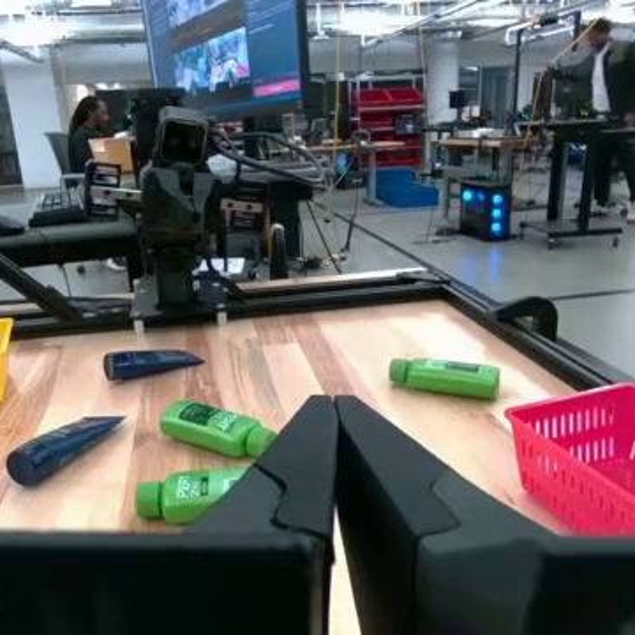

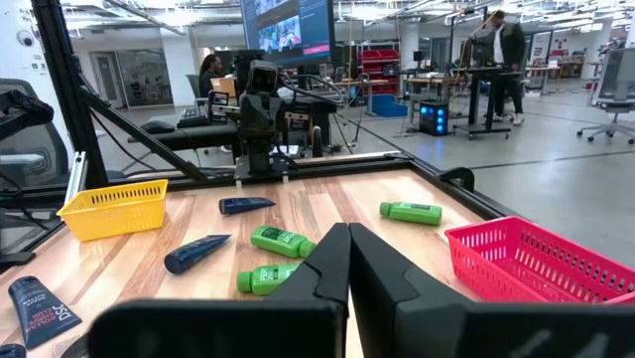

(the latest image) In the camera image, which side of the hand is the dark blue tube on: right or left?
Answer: left
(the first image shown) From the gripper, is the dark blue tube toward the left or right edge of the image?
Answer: left
